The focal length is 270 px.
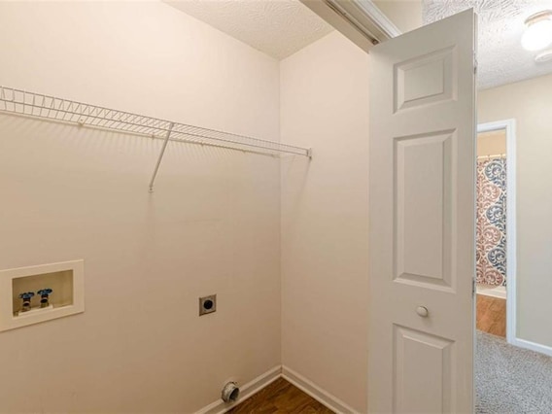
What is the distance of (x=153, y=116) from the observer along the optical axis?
1482 millimetres

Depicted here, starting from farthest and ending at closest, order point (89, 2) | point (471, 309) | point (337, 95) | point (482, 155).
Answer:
point (482, 155)
point (337, 95)
point (89, 2)
point (471, 309)

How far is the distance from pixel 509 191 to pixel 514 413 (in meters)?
1.66

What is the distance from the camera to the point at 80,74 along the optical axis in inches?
48.7

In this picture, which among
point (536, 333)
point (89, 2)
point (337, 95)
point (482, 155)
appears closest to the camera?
point (89, 2)

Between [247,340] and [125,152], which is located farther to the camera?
[247,340]

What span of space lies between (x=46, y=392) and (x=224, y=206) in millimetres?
1210

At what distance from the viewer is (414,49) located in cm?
114

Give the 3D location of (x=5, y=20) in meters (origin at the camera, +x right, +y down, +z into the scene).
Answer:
(-1.08, -0.74, 1.06)

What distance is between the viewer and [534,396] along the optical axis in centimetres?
178

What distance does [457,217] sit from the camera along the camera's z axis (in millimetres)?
1041

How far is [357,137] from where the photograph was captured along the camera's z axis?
5.46 feet

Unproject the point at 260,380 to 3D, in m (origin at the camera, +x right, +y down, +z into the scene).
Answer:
(-0.11, 1.27, 1.98)

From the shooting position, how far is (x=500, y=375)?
1.95 meters

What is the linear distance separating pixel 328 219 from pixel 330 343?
832mm

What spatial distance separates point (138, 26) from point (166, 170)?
758mm

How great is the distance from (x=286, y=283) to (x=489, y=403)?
1.47 meters

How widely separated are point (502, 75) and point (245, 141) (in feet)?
6.98

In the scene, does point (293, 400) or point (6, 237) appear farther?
point (293, 400)

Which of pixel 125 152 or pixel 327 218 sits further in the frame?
pixel 327 218

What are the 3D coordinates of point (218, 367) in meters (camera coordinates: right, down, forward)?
(-0.37, 1.04, 1.74)

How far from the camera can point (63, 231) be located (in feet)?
3.92

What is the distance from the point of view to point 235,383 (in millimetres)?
1810
